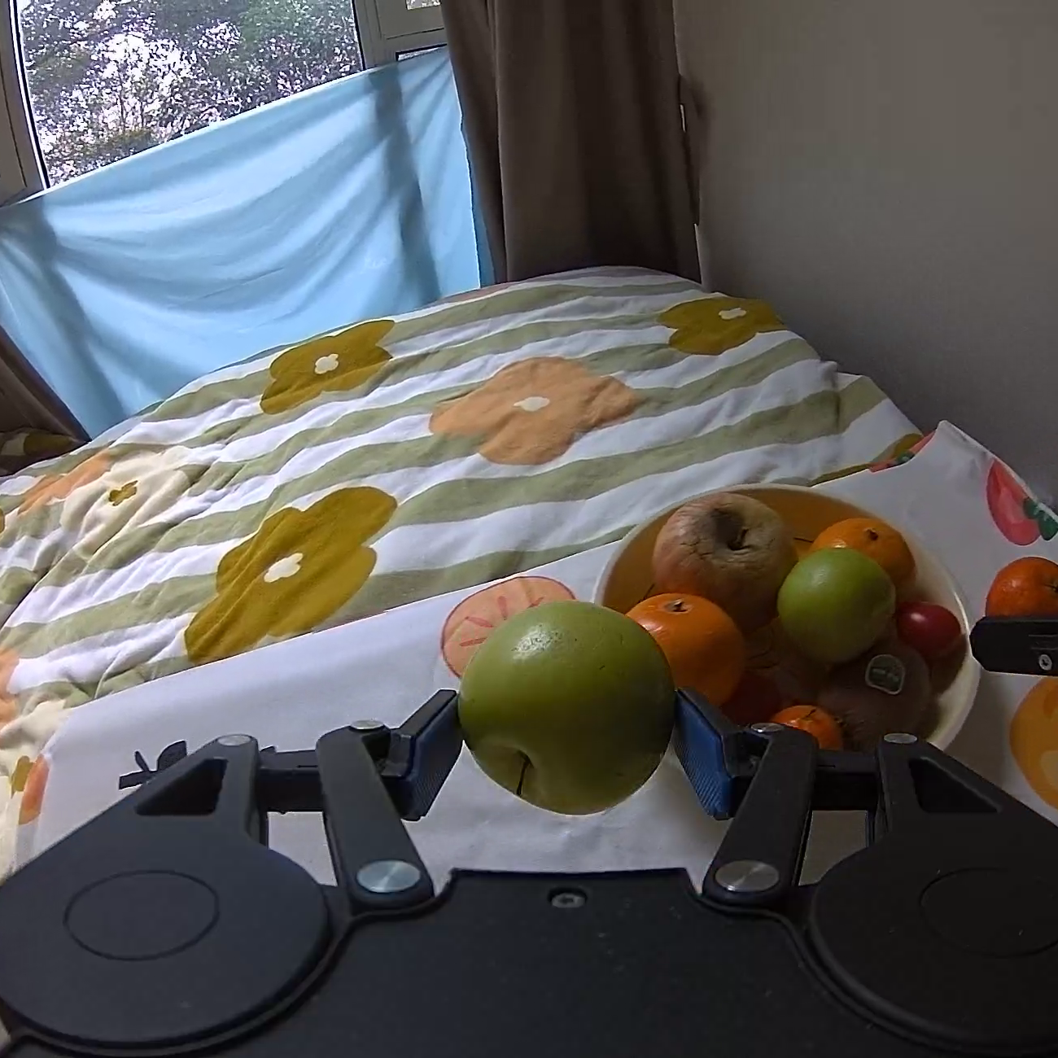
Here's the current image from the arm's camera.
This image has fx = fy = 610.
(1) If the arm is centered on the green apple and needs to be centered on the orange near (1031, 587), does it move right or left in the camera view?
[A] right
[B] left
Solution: A
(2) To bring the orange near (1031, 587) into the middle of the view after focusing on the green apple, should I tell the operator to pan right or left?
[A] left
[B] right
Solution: B
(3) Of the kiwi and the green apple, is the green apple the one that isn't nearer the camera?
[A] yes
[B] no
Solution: B
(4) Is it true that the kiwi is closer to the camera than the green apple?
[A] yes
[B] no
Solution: B
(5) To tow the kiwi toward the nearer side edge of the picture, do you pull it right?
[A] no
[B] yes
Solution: B
